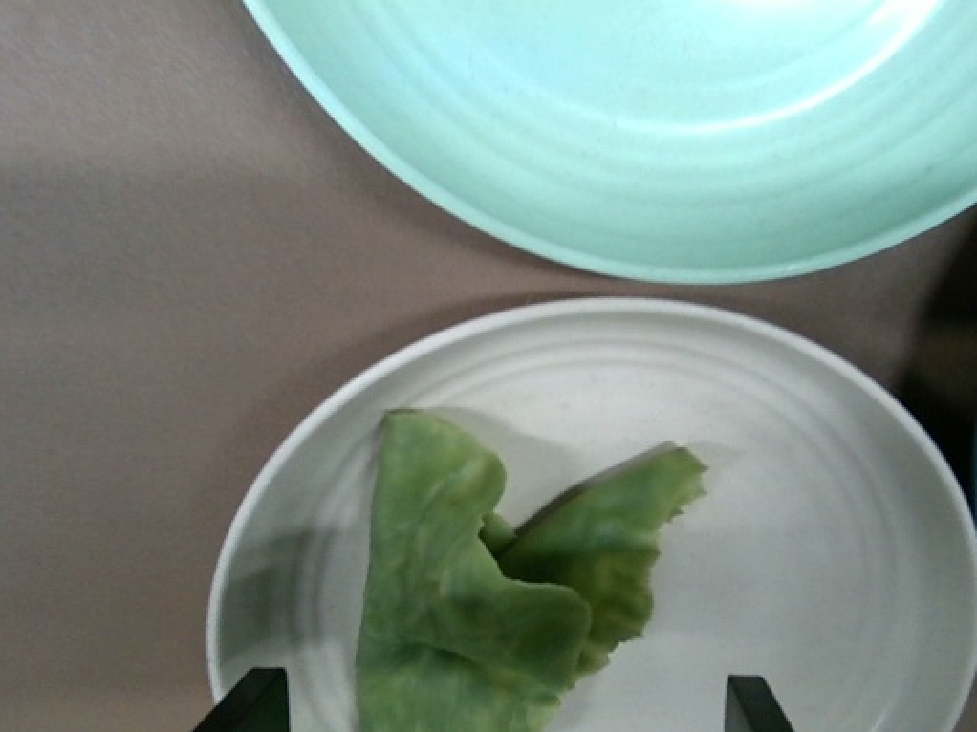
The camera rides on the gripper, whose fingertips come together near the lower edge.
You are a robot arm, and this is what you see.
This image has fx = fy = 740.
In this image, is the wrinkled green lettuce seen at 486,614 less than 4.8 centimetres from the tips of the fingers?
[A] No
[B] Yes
[B]
